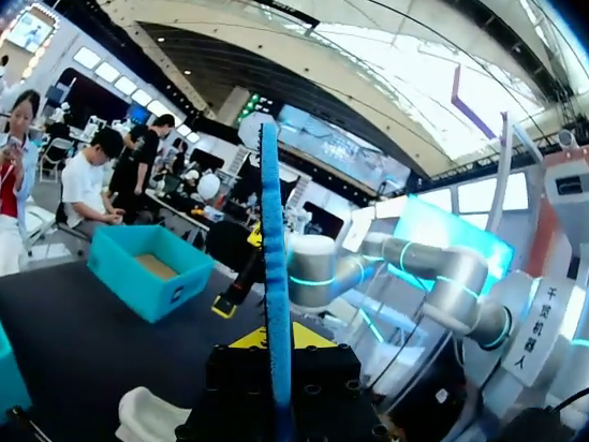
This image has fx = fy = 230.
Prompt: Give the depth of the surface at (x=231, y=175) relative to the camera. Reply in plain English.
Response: Along the camera's viewing axis, the surface at (x=231, y=175) is 6305mm out.

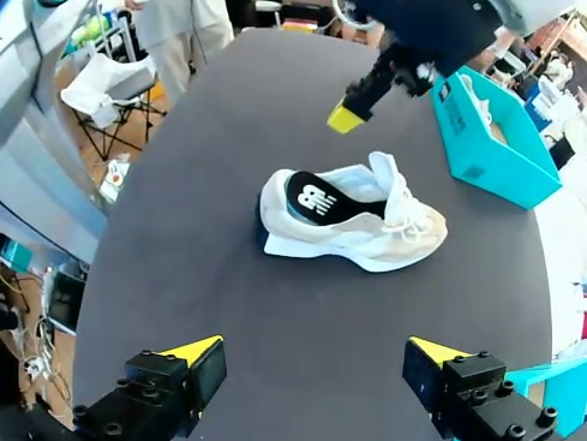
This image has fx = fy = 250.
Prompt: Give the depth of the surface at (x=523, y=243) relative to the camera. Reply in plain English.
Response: Along the camera's viewing axis, the surface at (x=523, y=243) is 414mm out.

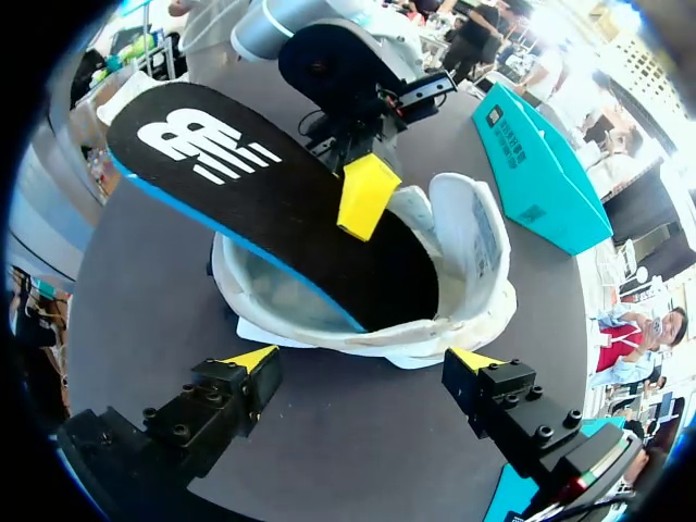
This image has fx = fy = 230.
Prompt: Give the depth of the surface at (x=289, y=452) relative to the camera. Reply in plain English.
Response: Along the camera's viewing axis, the surface at (x=289, y=452) is 151mm out.

